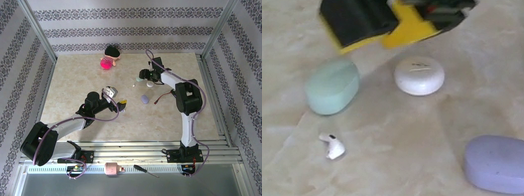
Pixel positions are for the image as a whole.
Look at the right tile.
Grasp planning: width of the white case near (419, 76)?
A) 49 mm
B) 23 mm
A)

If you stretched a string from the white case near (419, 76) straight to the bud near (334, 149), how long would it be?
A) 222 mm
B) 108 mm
B)

